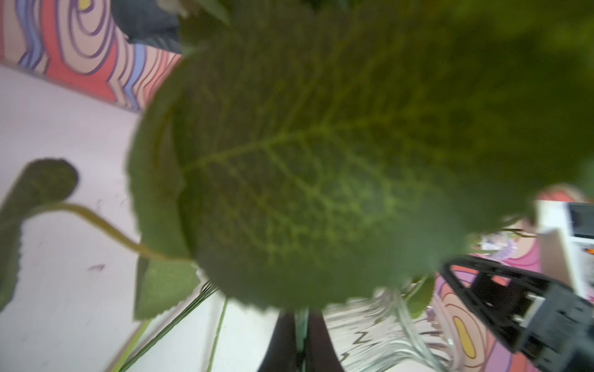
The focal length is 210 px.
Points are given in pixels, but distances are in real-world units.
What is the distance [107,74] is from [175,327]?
0.43m

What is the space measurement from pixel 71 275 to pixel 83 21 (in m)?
0.36

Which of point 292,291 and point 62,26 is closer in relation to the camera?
point 292,291

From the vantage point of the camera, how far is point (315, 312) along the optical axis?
2.37 inches

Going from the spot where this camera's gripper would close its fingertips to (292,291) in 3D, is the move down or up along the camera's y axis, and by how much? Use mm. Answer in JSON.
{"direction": "up", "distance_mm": 21}

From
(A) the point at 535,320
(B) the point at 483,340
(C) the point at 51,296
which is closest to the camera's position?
(A) the point at 535,320

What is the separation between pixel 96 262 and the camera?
24.5 cm

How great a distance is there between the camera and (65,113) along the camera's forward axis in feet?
1.07

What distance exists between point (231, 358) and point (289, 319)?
0.27 metres

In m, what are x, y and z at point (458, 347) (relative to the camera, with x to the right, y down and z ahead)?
(0.468, 0.451, 0.609)

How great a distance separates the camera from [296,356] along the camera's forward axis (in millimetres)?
59

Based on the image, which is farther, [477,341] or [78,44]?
[477,341]

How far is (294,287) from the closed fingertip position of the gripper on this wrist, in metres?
0.04

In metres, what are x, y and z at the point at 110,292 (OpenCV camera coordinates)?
(-0.215, 0.117, 0.237)

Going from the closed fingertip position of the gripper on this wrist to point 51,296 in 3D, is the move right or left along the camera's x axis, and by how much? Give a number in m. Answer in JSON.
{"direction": "left", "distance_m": 0.249}

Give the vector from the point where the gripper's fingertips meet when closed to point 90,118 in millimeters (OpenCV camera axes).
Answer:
(-348, -152, 253)

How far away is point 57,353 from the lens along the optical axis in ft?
0.63

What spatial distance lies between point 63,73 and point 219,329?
0.48m

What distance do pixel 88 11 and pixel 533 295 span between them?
645mm

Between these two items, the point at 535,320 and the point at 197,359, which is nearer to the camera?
the point at 535,320

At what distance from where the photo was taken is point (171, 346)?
0.24 metres

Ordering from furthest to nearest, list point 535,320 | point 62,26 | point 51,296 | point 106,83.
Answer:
point 106,83 → point 62,26 → point 51,296 → point 535,320

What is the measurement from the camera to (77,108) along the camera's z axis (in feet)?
1.13

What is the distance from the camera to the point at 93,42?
0.35m

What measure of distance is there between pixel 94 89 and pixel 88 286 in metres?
0.35

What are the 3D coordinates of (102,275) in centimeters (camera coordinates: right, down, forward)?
(-22.9, 10.1, 24.1)

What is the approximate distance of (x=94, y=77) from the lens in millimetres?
382
